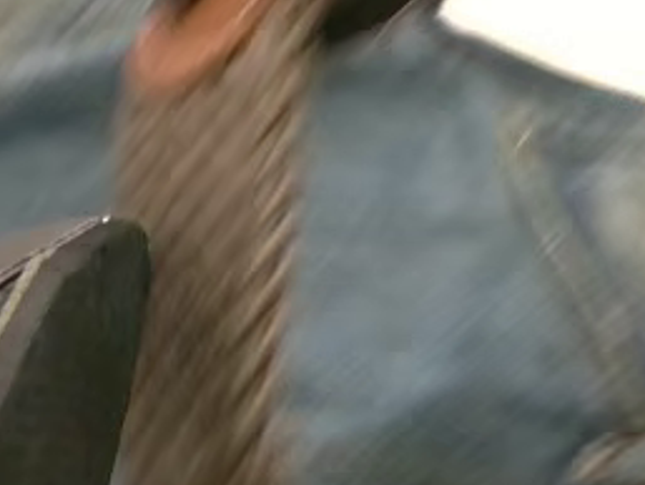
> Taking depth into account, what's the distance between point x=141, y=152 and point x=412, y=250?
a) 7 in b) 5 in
a
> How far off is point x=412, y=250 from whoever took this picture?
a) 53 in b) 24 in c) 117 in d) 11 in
d
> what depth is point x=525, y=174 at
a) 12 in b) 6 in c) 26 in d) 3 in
a
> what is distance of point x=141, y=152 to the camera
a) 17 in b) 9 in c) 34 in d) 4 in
d
